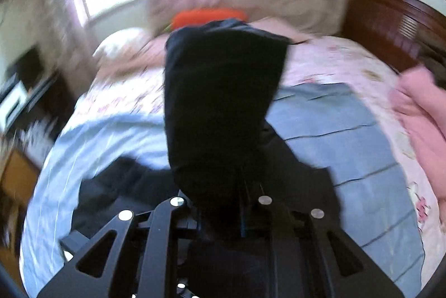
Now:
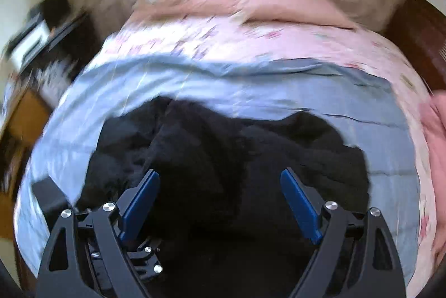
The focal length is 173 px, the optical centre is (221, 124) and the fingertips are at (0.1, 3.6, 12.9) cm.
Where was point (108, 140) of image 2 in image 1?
[84, 199]
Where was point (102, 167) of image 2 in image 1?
[82, 223]
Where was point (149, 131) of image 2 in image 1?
[116, 188]
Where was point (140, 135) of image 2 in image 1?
[105, 196]
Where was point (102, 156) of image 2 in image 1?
[81, 213]
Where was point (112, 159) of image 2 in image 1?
[87, 216]
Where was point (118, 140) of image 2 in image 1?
[90, 199]
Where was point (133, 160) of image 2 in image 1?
[101, 217]
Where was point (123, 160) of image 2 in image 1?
[95, 217]
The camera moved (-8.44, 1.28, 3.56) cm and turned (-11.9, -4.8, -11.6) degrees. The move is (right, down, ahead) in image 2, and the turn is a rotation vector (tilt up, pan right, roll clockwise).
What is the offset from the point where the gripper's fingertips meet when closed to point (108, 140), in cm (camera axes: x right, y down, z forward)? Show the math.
Match in image 1: (84, 199)
Lens distortion: too large to triangulate
Depth by eye ~ 27.8 cm
Right of the camera ~ -21.6 cm
Down from the camera ~ 3.0 cm
Offset = (right, down, depth) - fingertips = (-21.6, 3.0, 27.8) - (0.1, 3.6, 12.9) = (-21.7, -0.6, 14.9) cm
Between the fingers? no
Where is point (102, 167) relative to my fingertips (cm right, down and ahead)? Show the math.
Match in image 1: (82, 223)
Lens distortion: too large to triangulate
Depth by eye ~ 23.7 cm
Right of the camera ~ -20.3 cm
Down from the camera ~ 7.3 cm
Offset = (right, down, depth) - fingertips = (-20.3, 7.3, 23.7) - (0.1, 3.6, 12.9) = (-20.4, 3.7, 10.8) cm
Between the fingers? no
